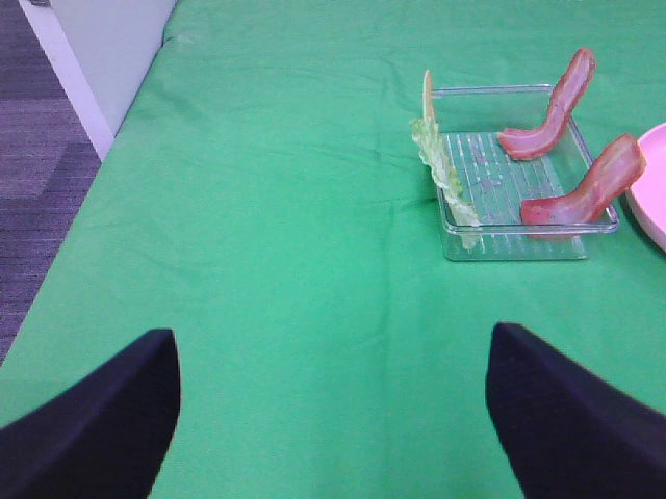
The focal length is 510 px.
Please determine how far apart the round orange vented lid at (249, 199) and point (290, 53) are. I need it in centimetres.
not in this picture

